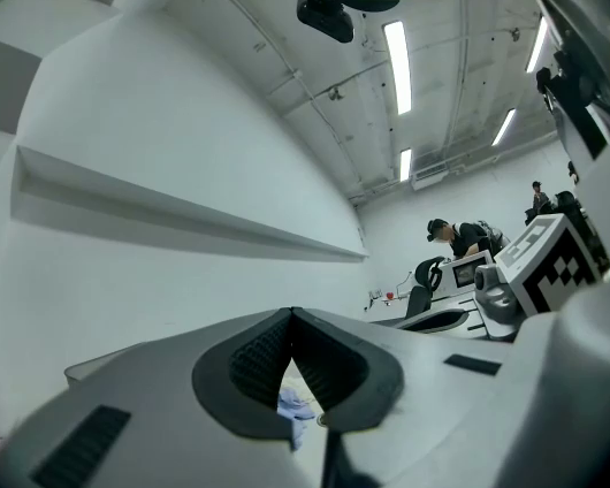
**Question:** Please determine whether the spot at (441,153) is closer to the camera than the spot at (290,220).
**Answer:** no

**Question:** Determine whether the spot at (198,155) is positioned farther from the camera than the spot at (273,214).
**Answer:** no

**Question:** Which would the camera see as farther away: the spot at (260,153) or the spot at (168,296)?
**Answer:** spot at (260,153)

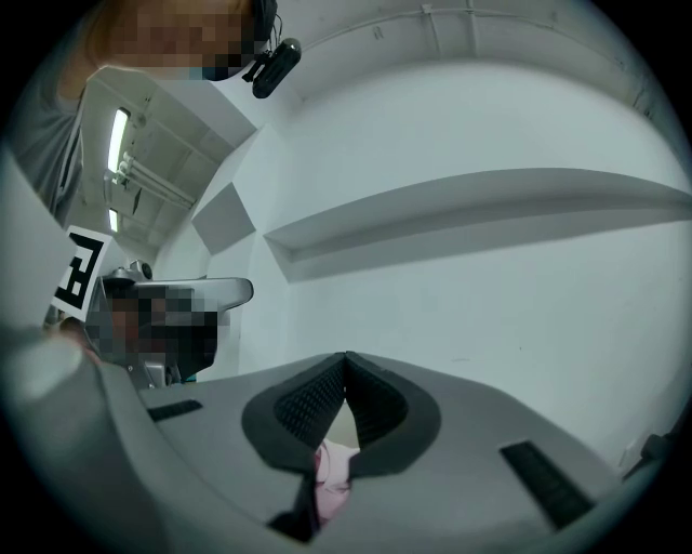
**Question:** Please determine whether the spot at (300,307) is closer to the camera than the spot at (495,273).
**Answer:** no

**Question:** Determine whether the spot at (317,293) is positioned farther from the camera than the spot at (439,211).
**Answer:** yes

